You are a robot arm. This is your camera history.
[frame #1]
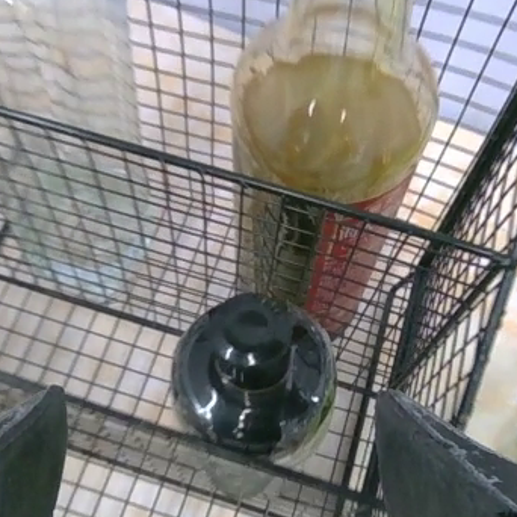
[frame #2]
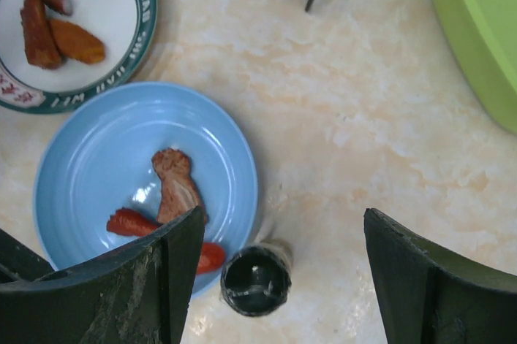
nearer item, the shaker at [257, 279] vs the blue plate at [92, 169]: The shaker
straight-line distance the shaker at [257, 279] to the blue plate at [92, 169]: 8.4 inches
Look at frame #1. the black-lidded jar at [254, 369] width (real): 2.2 inches
